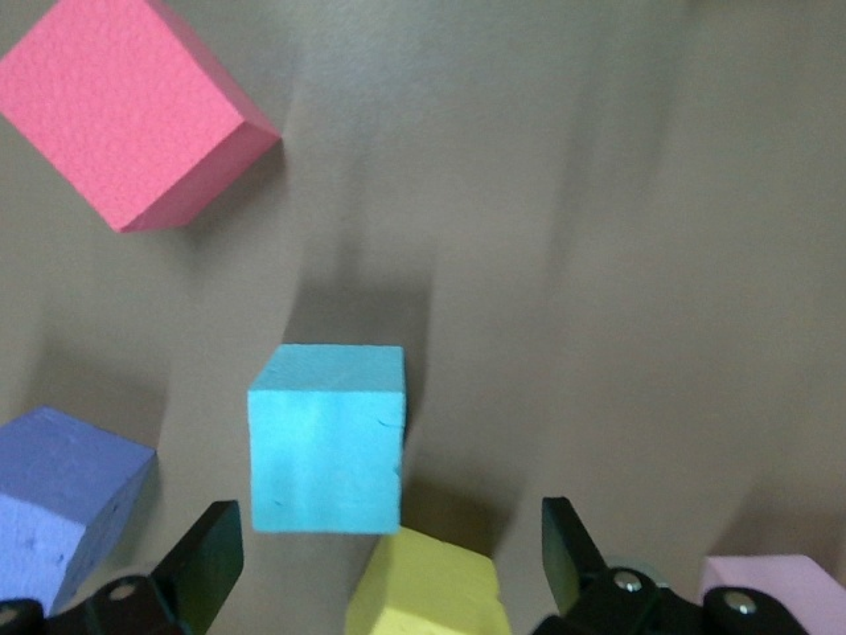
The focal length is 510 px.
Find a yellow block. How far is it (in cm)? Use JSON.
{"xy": [430, 589], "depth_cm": 23.6}
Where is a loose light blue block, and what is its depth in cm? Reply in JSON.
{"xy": [327, 437], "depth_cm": 19.5}
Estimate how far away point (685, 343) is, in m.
0.253
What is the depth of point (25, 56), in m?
0.159
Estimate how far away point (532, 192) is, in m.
0.233
